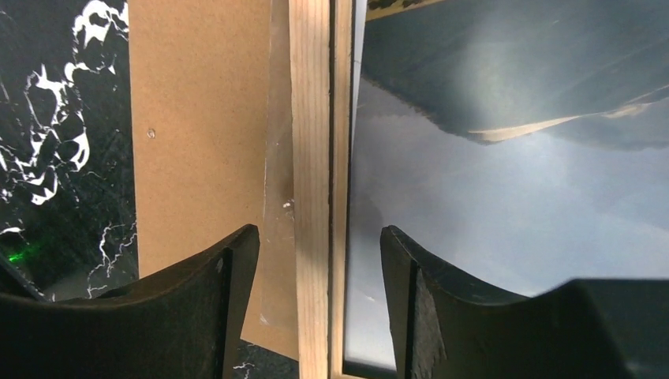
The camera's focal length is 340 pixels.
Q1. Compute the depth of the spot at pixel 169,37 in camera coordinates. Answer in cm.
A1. 15.6 centimeters

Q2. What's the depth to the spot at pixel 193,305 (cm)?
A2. 7.9 centimeters

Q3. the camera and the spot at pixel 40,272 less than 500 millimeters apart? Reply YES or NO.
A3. YES

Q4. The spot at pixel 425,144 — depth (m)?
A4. 0.143 meters

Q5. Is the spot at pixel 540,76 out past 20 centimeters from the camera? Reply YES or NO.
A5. NO

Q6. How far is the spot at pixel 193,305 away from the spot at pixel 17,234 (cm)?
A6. 25.6 centimeters

